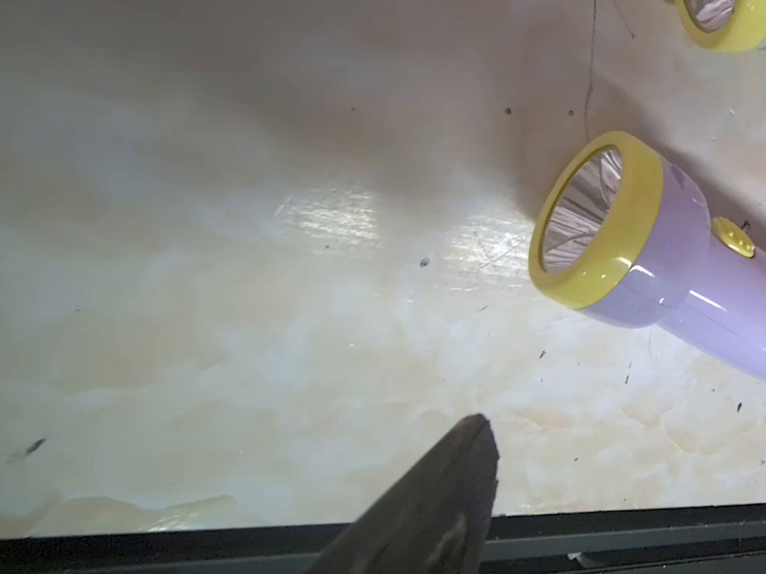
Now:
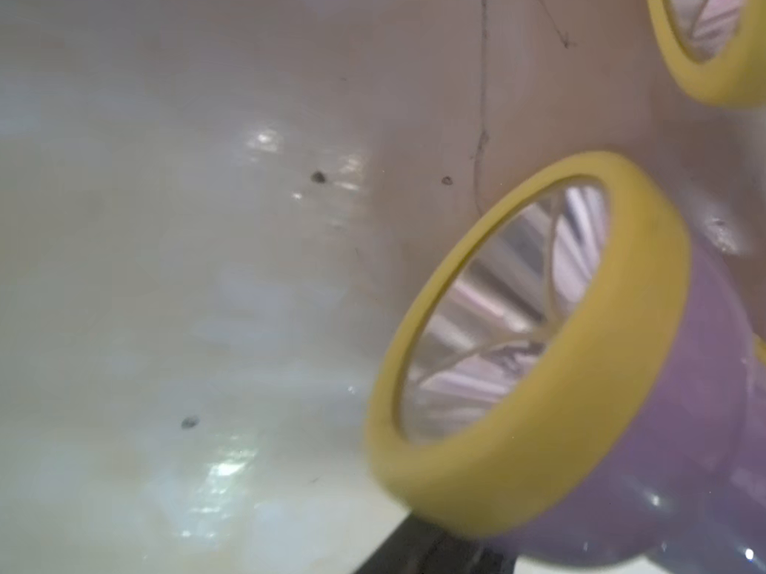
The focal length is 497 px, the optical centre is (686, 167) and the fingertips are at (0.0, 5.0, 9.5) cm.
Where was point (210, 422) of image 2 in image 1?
[434, 263]
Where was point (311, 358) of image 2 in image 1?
[491, 223]
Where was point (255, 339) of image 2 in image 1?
[463, 208]
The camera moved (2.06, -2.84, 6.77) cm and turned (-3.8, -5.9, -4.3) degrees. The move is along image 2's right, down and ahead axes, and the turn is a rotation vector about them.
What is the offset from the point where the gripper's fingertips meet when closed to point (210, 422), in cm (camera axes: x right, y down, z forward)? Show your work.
Same point in image 1: (434, 263)
Lens distortion: small
Without the rotation = (434, 263) rotated by (3.8, 5.9, 4.3) degrees = (492, 209)
Parallax in x = 492 − 210 = 282 px
Pixels from centre = 492 − 686 = -194 px
Depth = (focal length × move right − pixels from centre × move ahead) ÷ parallax = (497 × 2.06 − (-194) × 6.77) ÷ 282 = (1023.82 − (-1313.38)) ÷ 282 = 2337.2 ÷ 282 = 8.3 cm
Right of the camera ≈ -7.9 cm
Down from the camera ≈ 4.0 cm
From the fingertips = (right, down, depth) − fingertips = (-7.9, 4.0, 8.3) − (0.0, 5.0, 9.5) = (-7.9, -1.0, -1.2) cm
Between the fingers? no
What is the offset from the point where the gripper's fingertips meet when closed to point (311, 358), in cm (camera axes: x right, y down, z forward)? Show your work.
Same point in image 1: (491, 223)
Lens distortion: small
Without the rotation = (491, 223) rotated by (3.8, 5.9, 4.3) degrees = (546, 176)
Parallax in x = 546 − 311 = 235 px
Pixels from centre = 546 − 686 = -140 px
Depth = (focal length × move right − pixels from centre × move ahead) ÷ parallax = (497 × 2.06 − (-140) × 6.77) ÷ 235 = (1023.82 − (-947.8)) ÷ 235 = 1971.62 ÷ 235 = 8.4 cm
Right of the camera ≈ -6.3 cm
Down from the camera ≈ 3.0 cm
From the fingertips = (right, down, depth) − fingertips = (-6.3, 3.0, 8.4) − (0.0, 5.0, 9.5) = (-6.3, -2.0, -1.1) cm
Between the fingers? no
